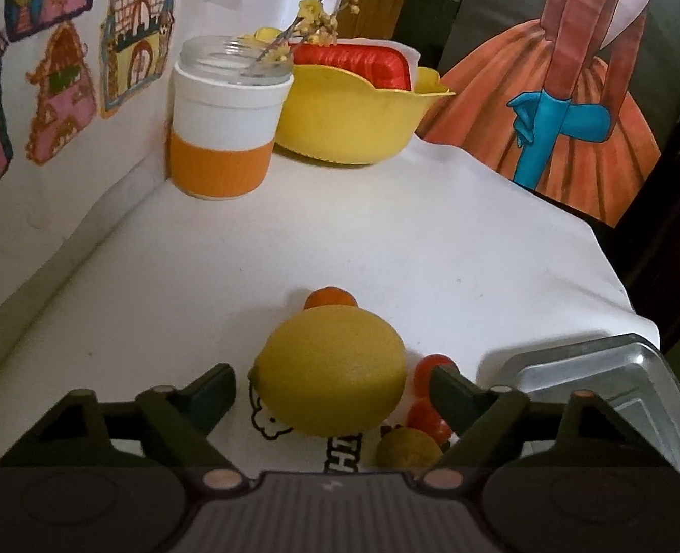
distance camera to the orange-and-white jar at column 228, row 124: 22 cm
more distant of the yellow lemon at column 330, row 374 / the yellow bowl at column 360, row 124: the yellow bowl
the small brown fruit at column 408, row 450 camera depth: 14 cm
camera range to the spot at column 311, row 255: 25 cm
